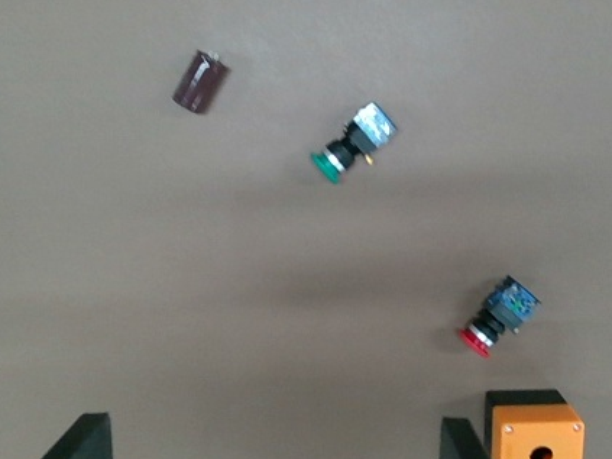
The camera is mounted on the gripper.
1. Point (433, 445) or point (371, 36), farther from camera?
Point (433, 445).
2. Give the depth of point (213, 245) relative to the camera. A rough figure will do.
~563 mm.
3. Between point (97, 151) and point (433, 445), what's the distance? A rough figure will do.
~461 mm.
